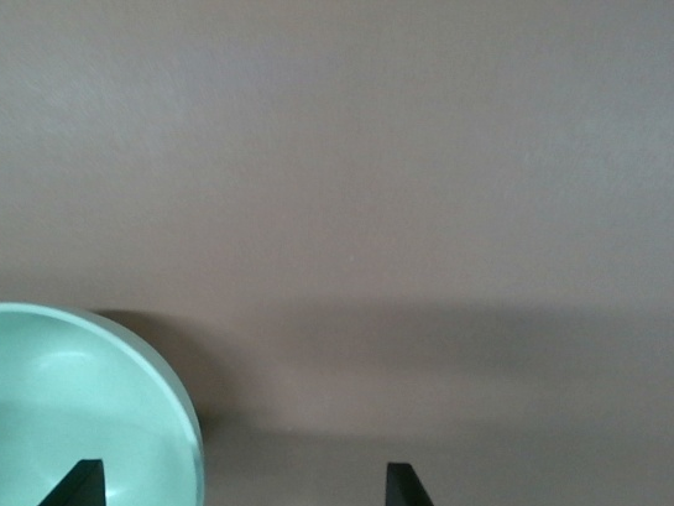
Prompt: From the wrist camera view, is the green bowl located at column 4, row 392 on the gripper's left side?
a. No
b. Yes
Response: b.

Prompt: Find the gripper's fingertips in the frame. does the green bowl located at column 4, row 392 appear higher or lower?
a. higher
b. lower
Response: a.

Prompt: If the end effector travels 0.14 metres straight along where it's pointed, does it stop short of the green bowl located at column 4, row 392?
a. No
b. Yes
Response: a.

